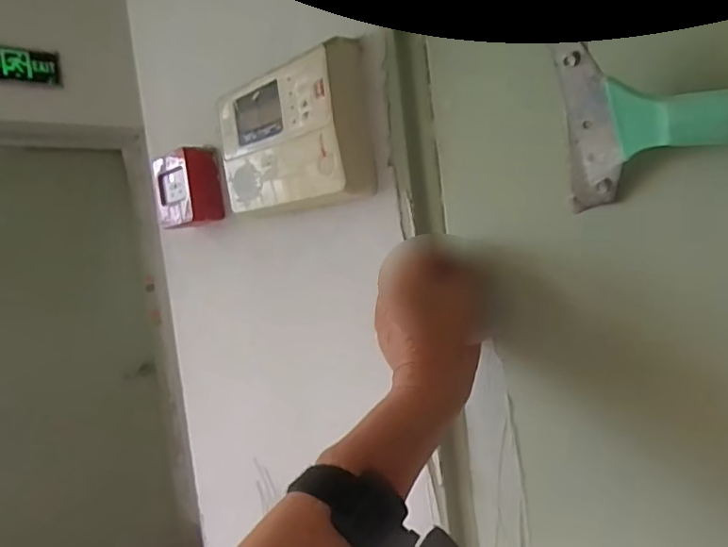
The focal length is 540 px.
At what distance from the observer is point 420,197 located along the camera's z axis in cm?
43.4

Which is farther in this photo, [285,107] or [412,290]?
[285,107]

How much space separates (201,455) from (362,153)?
1.751 feet

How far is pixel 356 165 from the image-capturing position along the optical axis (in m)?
0.44

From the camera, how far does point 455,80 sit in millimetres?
408

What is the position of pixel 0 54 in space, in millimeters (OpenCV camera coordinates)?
(-1242, -749, 1861)

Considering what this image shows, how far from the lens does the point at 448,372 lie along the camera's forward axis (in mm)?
329

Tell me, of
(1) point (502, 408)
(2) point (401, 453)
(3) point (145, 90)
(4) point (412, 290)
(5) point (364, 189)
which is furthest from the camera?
(3) point (145, 90)

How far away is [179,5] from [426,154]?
451 mm

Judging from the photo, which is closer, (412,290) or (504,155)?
(412,290)

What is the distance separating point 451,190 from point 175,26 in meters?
0.47

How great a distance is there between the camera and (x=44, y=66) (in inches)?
80.27

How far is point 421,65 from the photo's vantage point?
0.42m

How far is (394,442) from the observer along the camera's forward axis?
30.8cm

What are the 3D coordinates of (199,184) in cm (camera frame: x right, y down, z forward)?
(-18.3, -9.9, 60.6)

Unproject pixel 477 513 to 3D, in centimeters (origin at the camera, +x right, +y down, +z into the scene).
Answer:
(9.1, 19.3, 43.7)

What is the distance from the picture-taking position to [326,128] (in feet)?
1.44

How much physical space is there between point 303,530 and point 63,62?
2.60m

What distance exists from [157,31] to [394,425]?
594 mm

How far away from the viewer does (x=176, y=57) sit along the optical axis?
70.1 cm

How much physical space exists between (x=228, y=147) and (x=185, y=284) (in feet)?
0.79

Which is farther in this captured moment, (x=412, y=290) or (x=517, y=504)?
(x=517, y=504)

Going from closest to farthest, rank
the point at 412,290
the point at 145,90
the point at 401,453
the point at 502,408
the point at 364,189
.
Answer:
the point at 401,453, the point at 412,290, the point at 502,408, the point at 364,189, the point at 145,90
